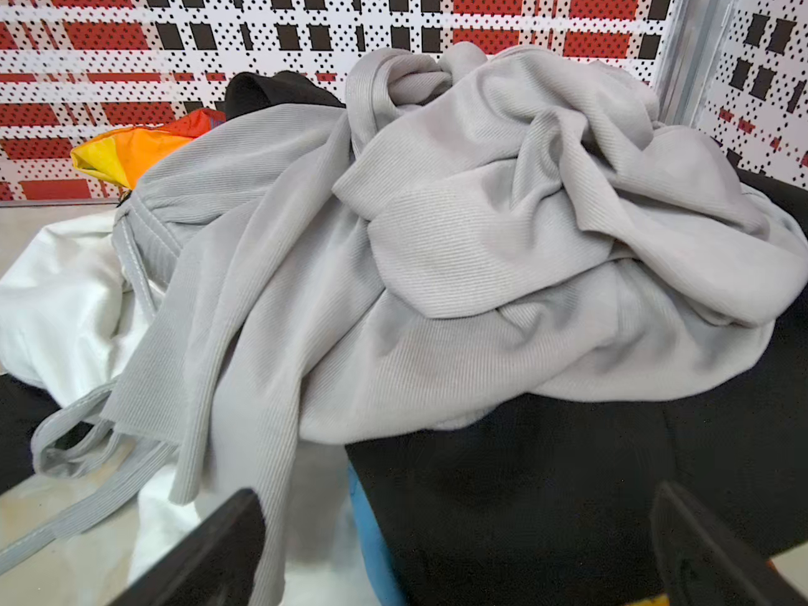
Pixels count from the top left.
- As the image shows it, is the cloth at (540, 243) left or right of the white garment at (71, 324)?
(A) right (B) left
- (A) right
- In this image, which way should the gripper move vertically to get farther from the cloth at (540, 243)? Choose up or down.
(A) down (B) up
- (A) down
